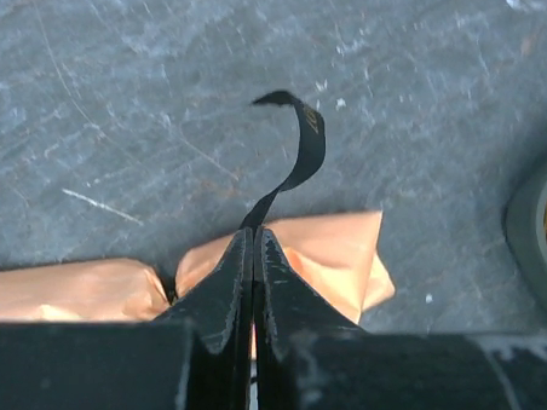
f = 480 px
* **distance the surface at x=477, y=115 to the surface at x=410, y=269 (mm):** 173
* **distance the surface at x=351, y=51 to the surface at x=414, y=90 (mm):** 74
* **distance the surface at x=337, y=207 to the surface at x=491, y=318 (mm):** 197
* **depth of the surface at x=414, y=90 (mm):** 465
